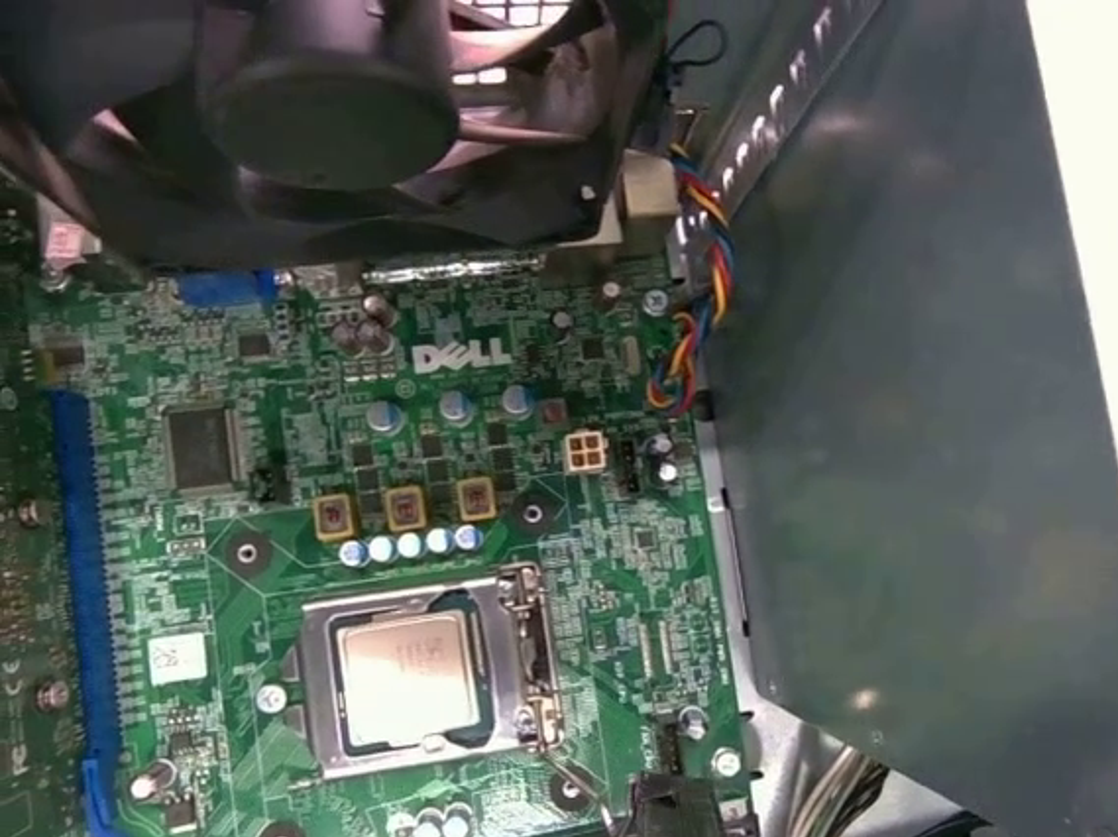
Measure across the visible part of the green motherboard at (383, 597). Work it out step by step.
Real span ≈ 16.0 cm
Opposite edges: (108, 610), (716, 583)
Apparent span = √((716 − 108)² + (610 − 583)²) = 609 px
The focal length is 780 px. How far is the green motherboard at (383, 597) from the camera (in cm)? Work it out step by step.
Depth = focal length × real span ÷ apparent span = 780 × 16.0 ÷ 609 = 20.5 cm
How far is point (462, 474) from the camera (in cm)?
21.3
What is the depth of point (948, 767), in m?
0.13
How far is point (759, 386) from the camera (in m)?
0.19
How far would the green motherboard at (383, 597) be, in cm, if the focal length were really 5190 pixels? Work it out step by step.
Depth = focal length × real span ÷ apparent span = 5190 × 16.0 ÷ 609 = 136.4 cm
